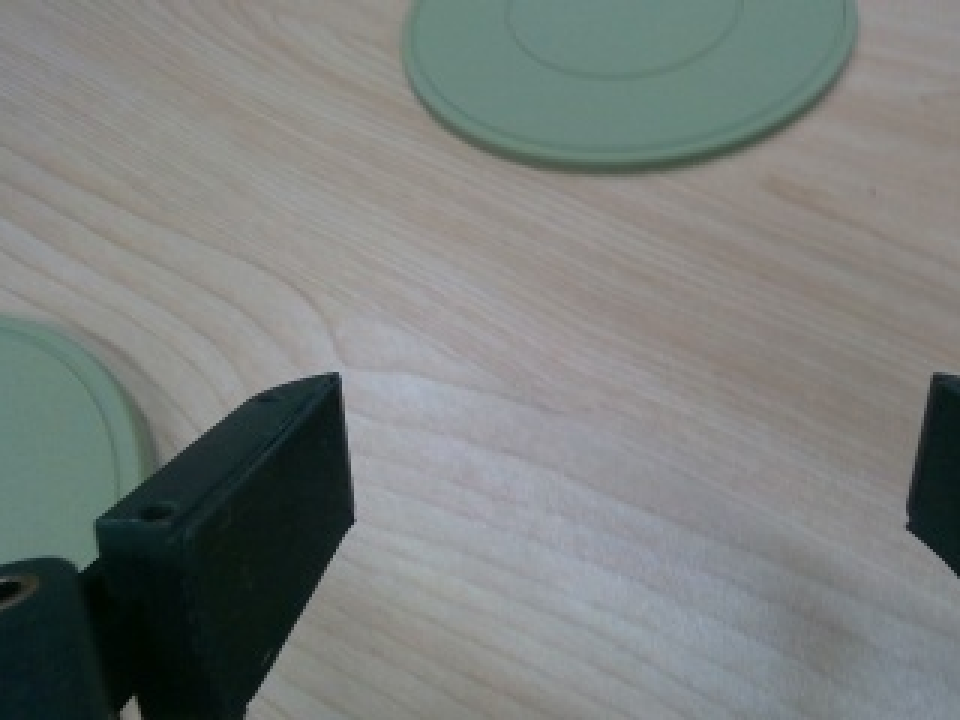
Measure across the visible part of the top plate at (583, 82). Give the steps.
True size: about 13.8 cm
Edge pixels: (415, 84), (829, 84)
Apparent size = 829 - 415 = 414 px
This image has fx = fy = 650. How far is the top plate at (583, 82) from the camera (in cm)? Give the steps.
Distance from the camera = focal length * true size / apparent size = 650 * 13.8 / 414 = 21.7 cm
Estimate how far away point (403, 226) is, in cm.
19.3
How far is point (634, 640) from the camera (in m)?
0.130
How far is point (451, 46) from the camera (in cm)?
23.7
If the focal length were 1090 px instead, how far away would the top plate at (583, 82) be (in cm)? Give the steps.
Distance from the camera = focal length * true size / apparent size = 1090 * 13.8 / 414 = 36.3 cm
